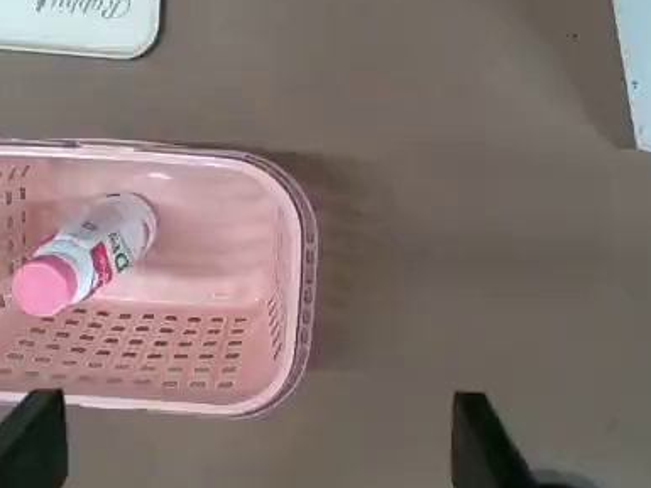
Prompt: Of the two objects the pale pink perforated basket at (200, 331) and the pink cap at (46, 284), which is shorter lengthwise in real life?
Response: The pink cap

Prompt: From the camera's view, to reach the pale pink perforated basket at (200, 331), which way must the pink cap at (46, 284) travel horizontally?
Response: Right

Prompt: The camera is staying still. Which way should the bottle move so it's centred from side to side in the photo?
Response: Right

